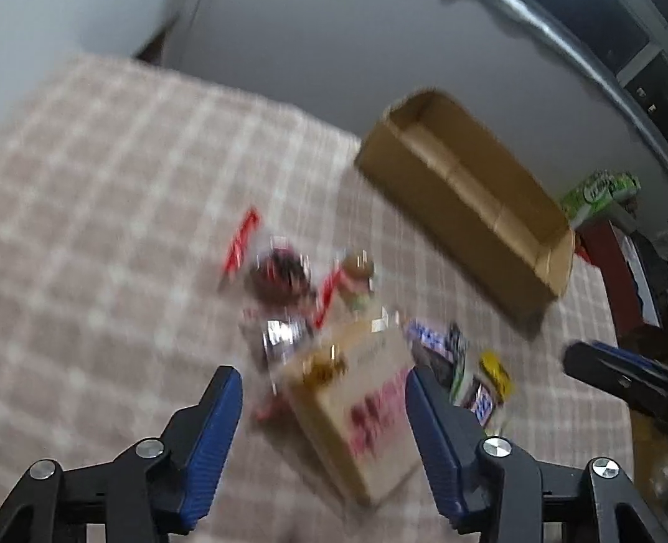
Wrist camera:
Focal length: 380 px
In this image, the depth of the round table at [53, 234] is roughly 21.9cm.
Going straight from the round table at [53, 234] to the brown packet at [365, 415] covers 24.4cm.
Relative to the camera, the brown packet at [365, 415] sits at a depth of 20.9cm.
